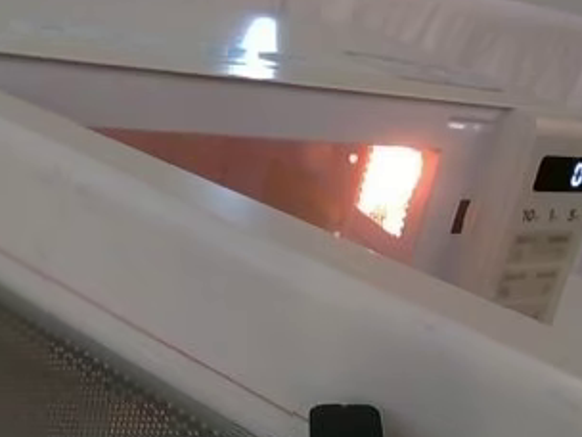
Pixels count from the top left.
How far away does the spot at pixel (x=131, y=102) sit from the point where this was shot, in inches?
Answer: 12.3 inches
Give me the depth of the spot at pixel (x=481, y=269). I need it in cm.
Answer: 46.4 centimeters
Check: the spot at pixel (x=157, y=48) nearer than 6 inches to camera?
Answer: no
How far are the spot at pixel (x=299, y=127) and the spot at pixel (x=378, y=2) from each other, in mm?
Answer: 454 millimeters
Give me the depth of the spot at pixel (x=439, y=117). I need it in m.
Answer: 0.416 meters
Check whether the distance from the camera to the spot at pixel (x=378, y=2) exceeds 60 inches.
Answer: no
